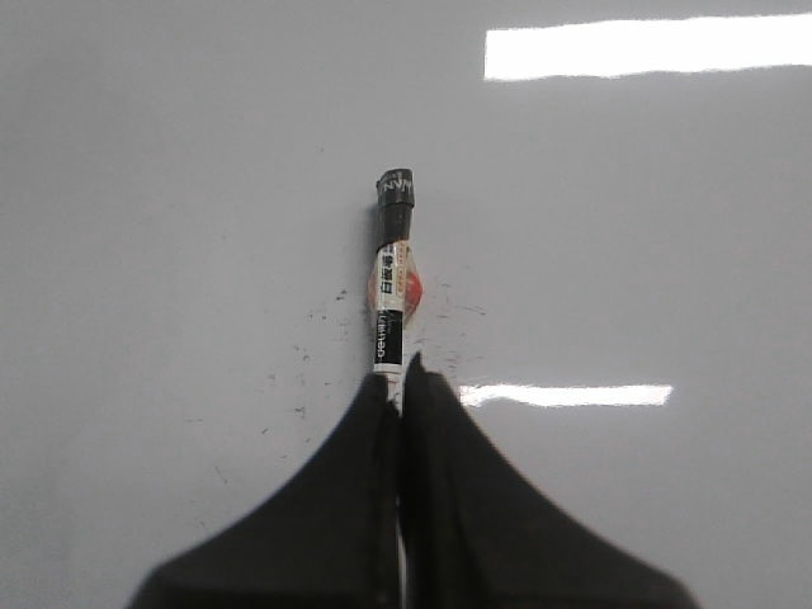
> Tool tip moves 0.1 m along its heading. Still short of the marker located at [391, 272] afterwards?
yes
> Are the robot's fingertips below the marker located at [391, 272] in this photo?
yes
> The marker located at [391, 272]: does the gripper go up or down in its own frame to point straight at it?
down
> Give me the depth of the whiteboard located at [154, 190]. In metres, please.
~0.368 m
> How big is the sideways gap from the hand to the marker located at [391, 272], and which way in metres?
0.005 m to the left
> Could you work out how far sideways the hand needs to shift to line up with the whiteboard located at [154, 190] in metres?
0.144 m to the left
